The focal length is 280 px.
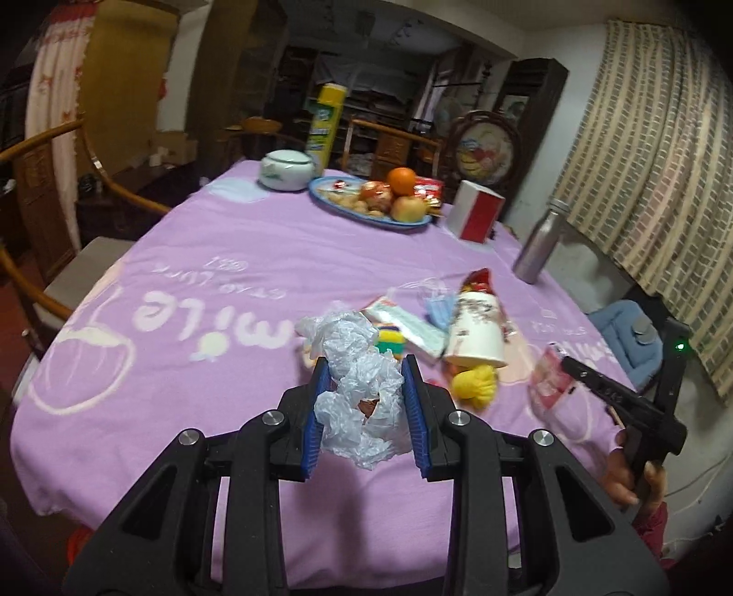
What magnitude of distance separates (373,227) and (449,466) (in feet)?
1.82

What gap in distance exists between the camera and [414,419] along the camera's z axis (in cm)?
8.3

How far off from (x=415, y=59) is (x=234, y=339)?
18.230ft

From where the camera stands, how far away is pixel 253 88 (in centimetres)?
223.5

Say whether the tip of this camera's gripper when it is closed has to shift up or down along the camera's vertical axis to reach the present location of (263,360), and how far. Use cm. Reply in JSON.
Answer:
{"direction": "down", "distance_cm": 3.2}

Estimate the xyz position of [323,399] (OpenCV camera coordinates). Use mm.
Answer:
(-15, 37, 91)

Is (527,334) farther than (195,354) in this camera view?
Yes

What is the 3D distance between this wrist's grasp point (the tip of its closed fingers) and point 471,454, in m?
0.08

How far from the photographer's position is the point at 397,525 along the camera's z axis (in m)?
0.15

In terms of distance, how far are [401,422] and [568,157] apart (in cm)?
183.7

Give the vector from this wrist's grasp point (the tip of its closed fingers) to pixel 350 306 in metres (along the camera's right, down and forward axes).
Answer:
(-0.021, -0.017, 0.230)

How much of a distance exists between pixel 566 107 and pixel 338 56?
4408 mm

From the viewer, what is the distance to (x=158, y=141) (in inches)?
62.45

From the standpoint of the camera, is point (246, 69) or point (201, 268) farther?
point (246, 69)

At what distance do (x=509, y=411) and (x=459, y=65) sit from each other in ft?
13.27

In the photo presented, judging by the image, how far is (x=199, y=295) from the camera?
0.29 m

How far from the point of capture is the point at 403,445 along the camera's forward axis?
0.330 feet

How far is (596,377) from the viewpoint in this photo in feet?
0.61

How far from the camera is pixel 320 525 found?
142 millimetres

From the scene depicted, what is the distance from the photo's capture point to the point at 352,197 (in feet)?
2.07

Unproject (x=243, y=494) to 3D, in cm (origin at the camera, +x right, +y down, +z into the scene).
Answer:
(-2.7, 4.4, 4.5)

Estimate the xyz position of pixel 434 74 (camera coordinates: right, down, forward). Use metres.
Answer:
(1.078, -3.481, 3.402)

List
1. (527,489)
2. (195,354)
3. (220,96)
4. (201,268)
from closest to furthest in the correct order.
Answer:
(527,489) → (195,354) → (201,268) → (220,96)

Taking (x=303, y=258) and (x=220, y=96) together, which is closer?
(x=303, y=258)

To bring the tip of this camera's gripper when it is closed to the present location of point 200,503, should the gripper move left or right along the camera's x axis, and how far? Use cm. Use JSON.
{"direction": "left", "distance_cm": 4.1}

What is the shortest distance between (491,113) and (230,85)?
2111 millimetres

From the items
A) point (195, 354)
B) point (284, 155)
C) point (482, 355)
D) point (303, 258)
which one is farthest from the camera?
point (284, 155)
